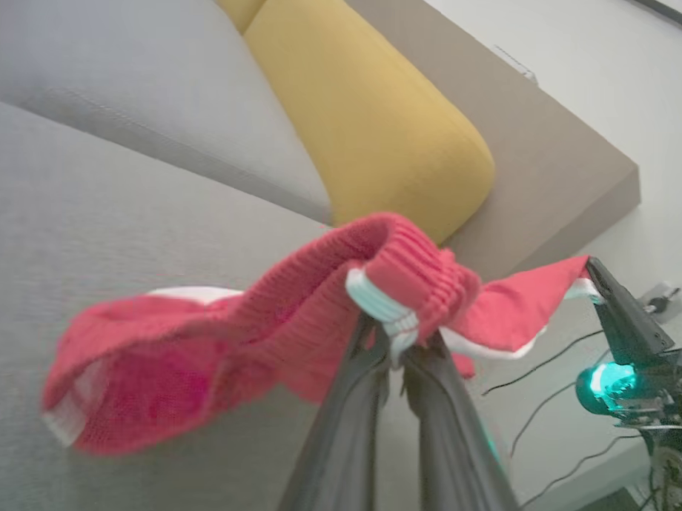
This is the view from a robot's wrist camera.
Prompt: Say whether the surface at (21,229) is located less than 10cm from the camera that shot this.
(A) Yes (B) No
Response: B

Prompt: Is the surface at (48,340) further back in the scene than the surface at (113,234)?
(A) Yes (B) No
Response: B

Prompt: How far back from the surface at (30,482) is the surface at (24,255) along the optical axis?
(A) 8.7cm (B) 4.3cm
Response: A

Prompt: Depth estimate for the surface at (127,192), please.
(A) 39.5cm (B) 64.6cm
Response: A

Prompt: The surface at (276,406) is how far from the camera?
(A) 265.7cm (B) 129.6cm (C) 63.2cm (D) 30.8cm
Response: D

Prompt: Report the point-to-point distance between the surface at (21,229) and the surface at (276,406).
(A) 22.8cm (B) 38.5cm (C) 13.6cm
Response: A

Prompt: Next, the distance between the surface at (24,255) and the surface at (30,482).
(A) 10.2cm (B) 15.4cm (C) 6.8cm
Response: B

